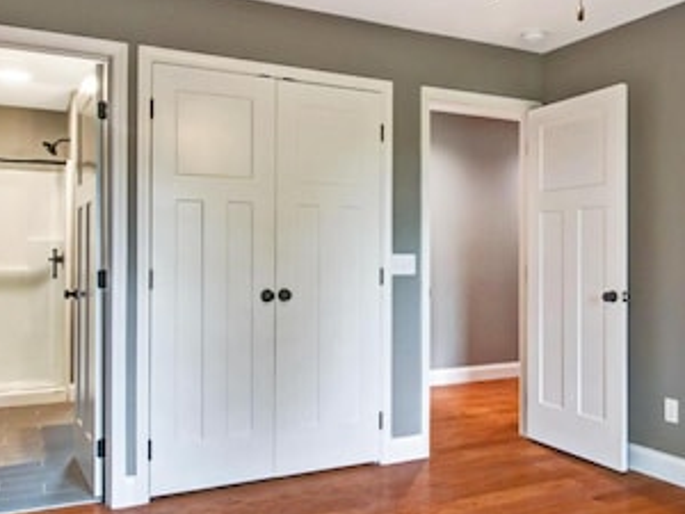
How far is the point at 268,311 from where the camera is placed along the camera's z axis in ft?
11.5

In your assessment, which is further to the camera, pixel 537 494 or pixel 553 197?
pixel 553 197

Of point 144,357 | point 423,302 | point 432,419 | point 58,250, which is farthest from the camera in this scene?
point 58,250

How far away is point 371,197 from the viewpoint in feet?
12.3

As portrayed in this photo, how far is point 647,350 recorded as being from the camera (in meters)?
3.61

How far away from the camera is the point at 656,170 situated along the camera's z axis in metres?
3.56

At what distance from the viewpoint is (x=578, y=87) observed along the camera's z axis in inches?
160

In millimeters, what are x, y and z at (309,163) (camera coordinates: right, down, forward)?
(-163, -488, 3588)

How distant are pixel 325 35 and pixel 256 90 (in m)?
0.52

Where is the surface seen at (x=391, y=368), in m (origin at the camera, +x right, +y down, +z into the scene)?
(0.28, 0.63, 3.84)

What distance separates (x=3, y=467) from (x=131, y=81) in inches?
86.8

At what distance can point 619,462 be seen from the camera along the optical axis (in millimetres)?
3536

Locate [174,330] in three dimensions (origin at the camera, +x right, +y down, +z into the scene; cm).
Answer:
(-79, 35, 330)

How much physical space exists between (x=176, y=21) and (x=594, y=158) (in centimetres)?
226

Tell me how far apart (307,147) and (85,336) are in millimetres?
1489

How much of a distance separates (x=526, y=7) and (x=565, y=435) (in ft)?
7.77

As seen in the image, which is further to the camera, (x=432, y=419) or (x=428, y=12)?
(x=432, y=419)

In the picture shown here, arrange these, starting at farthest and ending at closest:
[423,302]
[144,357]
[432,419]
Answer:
[432,419] → [423,302] → [144,357]

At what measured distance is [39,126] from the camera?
5.70m

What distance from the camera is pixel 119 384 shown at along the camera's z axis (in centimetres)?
320

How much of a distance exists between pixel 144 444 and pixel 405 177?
1.94 metres

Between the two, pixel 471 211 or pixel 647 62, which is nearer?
pixel 647 62

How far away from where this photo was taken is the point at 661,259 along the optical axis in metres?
3.54
